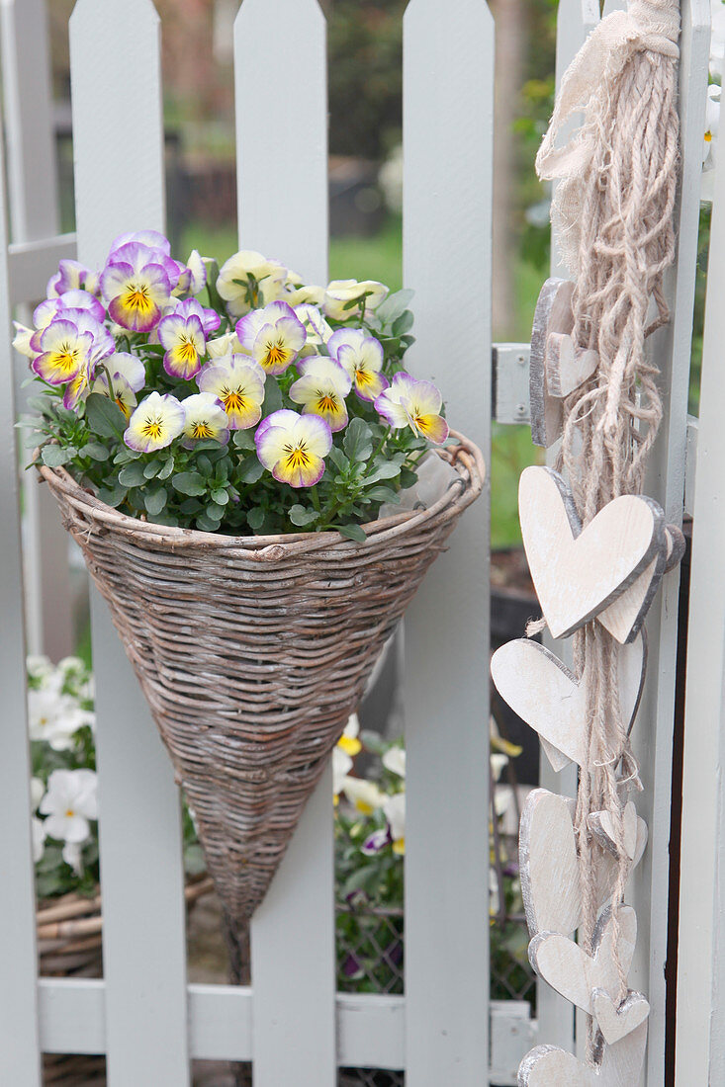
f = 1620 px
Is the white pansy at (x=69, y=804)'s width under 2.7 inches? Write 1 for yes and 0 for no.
1
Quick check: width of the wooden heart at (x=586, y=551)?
3.5 inches
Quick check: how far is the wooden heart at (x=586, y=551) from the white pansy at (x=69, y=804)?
20.9 inches
